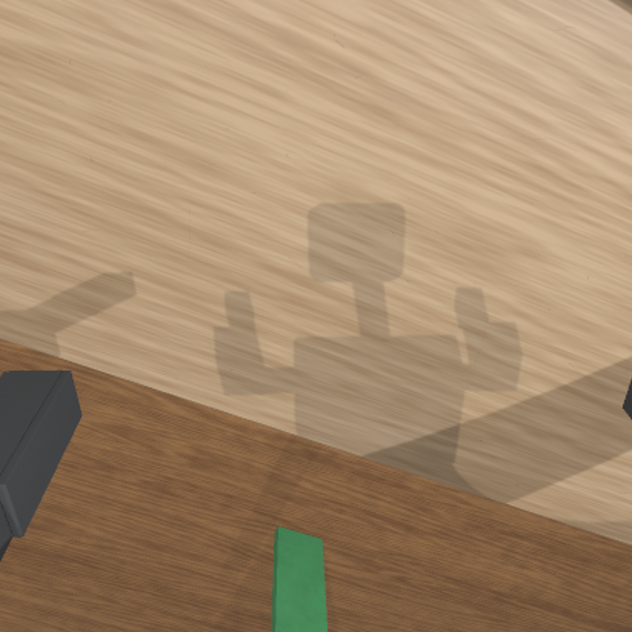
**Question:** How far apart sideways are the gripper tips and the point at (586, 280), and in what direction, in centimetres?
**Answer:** Right by 14.9 cm

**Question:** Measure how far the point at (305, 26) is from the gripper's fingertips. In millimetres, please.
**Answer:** Roughly 199 mm

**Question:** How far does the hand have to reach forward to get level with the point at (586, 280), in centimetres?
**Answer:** Roughly 18.6 cm

